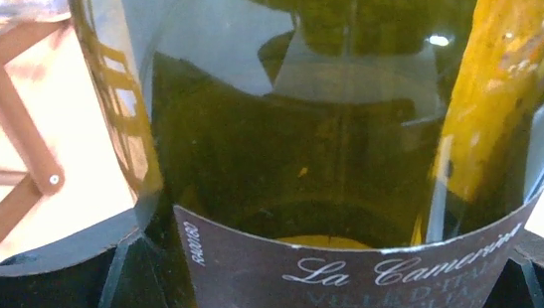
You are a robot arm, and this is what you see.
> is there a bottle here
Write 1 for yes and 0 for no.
1
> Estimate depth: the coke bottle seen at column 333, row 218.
This photo doesn't show any coke bottle.
